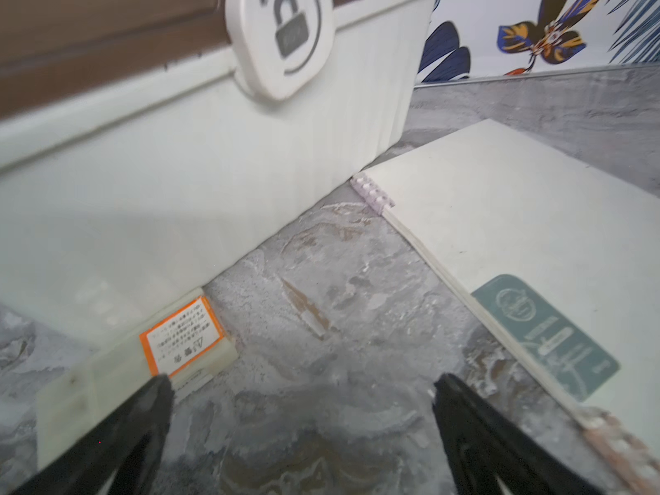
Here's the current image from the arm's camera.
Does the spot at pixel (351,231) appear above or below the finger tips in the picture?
above
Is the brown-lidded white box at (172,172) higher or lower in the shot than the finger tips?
higher
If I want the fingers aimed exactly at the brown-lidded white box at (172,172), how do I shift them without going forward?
left by 6.0 centimeters and up by 5.5 centimeters
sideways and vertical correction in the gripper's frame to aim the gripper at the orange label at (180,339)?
left by 7.2 centimeters and down by 3.4 centimeters
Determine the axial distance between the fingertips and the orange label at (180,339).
approximately 5.5 centimeters
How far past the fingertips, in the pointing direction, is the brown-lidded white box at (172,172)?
approximately 6.0 centimeters
